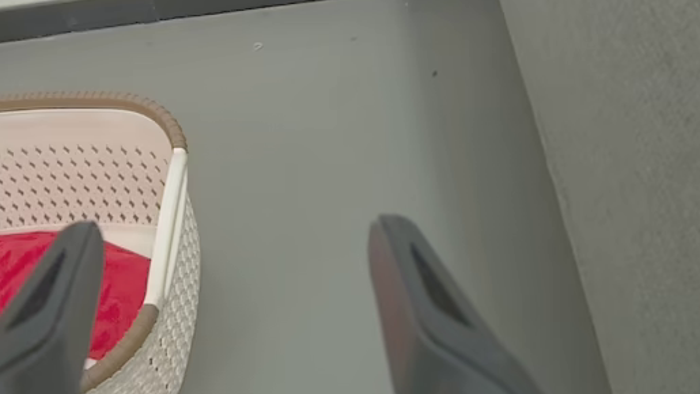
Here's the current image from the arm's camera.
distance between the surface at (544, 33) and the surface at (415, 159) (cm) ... 20.7
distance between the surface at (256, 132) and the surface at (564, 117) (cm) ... 31.9
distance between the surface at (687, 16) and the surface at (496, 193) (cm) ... 32.0
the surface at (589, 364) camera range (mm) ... 503
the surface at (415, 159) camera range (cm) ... 62.0
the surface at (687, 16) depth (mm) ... 281
